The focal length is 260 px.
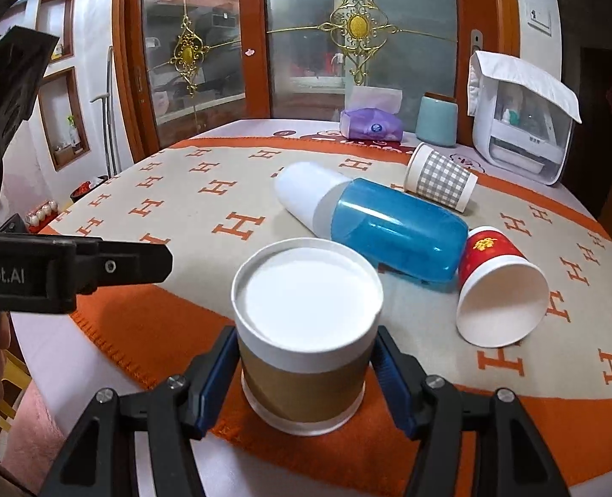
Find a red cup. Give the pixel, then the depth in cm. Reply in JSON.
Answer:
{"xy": [498, 285], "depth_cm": 12.9}

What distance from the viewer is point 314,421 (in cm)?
10.5

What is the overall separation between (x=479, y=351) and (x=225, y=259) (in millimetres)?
224

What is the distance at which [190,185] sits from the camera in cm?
37.1

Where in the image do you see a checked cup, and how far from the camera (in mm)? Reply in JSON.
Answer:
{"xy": [439, 176], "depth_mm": 275}

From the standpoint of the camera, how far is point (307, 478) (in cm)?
9.2

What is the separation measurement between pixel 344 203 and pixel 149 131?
133.9cm

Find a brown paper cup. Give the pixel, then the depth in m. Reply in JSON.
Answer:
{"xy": [305, 344], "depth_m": 0.079}

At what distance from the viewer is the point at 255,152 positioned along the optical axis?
479 mm

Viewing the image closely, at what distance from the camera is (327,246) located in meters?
0.110

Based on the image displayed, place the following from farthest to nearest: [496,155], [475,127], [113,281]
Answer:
[475,127]
[496,155]
[113,281]

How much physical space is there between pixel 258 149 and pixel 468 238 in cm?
43.3

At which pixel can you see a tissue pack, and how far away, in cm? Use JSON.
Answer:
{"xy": [371, 125], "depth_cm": 53.1}

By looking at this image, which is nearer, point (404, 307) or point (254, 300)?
point (254, 300)

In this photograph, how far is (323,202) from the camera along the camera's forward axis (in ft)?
0.696

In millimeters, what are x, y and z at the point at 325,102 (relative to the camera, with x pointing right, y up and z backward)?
(65, 475, -751)

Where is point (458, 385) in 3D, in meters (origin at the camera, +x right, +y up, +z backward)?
(0.097, -0.085, -0.126)

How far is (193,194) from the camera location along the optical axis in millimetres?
343

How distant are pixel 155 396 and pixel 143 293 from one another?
0.163 metres

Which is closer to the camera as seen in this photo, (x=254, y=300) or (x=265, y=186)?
(x=254, y=300)

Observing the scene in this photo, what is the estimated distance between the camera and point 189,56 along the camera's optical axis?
2.534ft
